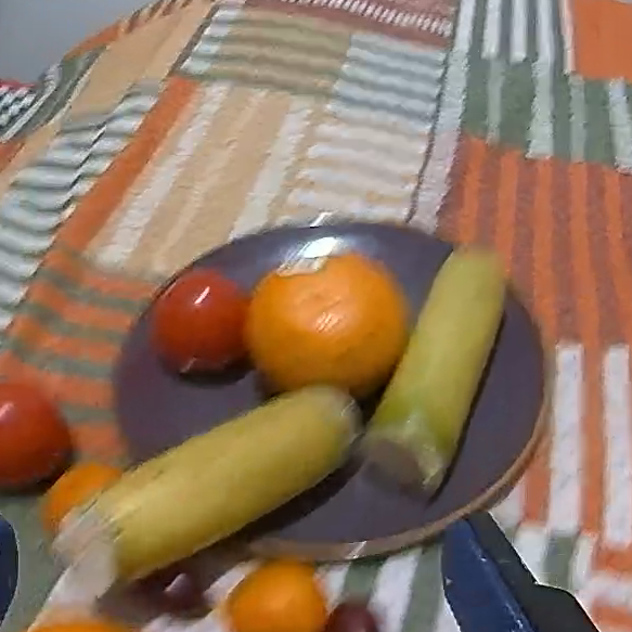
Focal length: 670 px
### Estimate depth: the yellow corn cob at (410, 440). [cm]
Roughly 23.1 cm from the viewpoint.

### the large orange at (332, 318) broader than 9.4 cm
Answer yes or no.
No

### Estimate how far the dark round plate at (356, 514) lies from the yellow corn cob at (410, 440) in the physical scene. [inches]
Close to 1.4 in.

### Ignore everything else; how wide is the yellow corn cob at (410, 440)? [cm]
I'd put it at 3.3 cm.

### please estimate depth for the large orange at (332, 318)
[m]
About 0.258 m from the camera.

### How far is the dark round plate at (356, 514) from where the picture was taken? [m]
0.240 m, roughly.

